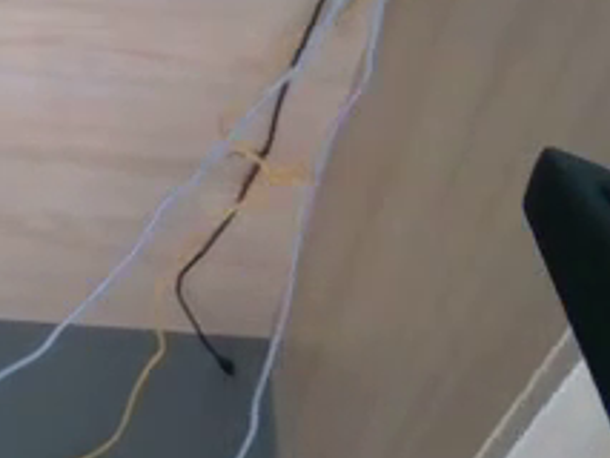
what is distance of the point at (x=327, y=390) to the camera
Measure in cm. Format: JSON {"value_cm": 103.4}
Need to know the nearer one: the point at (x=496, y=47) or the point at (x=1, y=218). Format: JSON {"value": "point at (x=496, y=47)"}
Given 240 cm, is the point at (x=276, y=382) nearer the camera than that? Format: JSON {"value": true}
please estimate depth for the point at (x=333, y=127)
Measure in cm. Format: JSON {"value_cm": 107.2}
